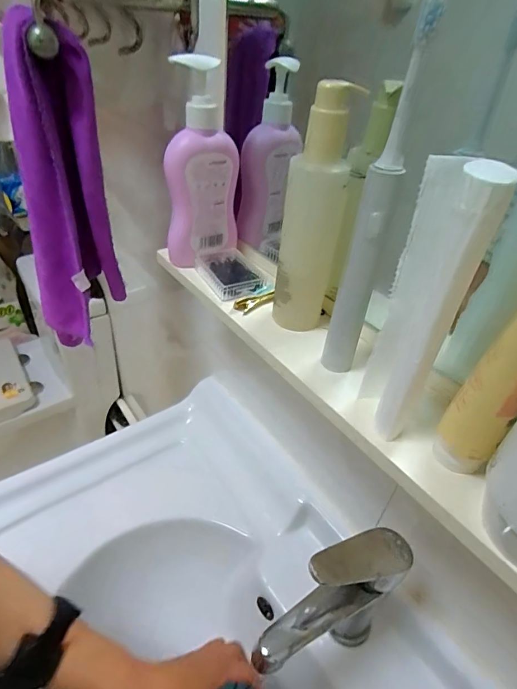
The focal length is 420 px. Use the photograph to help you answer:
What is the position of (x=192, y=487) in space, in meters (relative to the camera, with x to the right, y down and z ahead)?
(-0.102, 0.223, 0.632)

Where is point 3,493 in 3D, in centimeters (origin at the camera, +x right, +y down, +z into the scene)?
(-37.7, 22.1, 59.9)

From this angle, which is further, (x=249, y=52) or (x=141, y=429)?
(x=141, y=429)

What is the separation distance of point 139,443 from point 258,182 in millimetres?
443

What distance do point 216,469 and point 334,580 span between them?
1.102ft

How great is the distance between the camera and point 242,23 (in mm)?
547

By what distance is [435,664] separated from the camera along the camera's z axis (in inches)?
17.28

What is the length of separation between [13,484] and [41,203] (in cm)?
40.7

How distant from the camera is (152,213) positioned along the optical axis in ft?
2.687

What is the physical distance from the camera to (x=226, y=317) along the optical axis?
1.374ft

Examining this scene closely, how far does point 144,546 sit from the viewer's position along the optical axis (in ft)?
1.964

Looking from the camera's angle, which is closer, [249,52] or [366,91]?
[366,91]

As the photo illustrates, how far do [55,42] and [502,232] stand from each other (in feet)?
1.473

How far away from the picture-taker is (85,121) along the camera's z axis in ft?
1.558

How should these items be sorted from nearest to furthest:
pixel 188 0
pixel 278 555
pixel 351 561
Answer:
pixel 351 561, pixel 188 0, pixel 278 555

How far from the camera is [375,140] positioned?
36.0 cm

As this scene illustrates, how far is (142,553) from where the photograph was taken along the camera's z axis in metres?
0.595

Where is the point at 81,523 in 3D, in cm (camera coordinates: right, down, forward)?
(-25.8, 26.2, 59.2)

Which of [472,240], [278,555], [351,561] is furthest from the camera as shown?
[278,555]

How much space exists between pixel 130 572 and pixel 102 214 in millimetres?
502

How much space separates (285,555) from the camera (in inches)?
21.23

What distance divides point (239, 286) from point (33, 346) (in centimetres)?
135.0

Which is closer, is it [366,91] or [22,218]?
[366,91]
